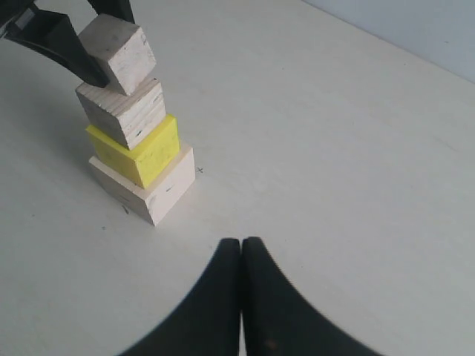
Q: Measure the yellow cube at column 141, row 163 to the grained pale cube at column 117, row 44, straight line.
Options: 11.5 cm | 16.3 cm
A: 11.5 cm
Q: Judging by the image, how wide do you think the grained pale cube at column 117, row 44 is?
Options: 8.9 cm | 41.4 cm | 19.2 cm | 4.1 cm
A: 4.1 cm
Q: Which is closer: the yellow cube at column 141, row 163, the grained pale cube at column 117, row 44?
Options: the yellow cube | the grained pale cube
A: the grained pale cube
